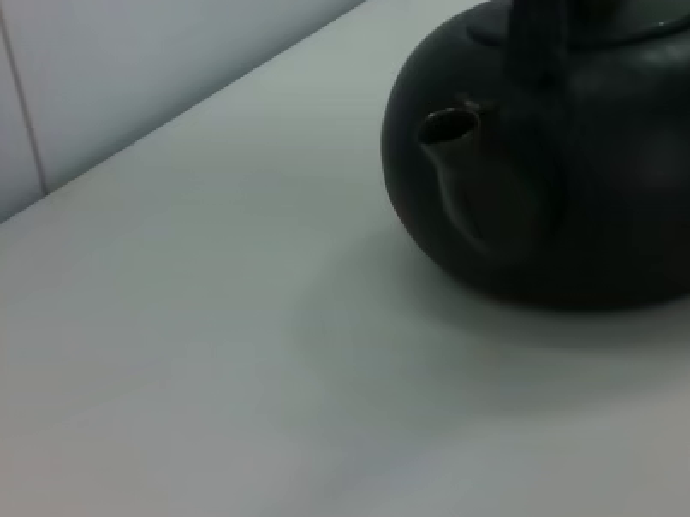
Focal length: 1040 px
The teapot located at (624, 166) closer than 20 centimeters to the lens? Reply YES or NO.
NO
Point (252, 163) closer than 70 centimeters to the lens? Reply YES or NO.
YES
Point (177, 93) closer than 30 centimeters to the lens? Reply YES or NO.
NO
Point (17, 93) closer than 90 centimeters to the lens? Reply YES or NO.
YES
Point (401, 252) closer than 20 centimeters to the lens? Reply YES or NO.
NO
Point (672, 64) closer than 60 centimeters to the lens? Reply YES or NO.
YES
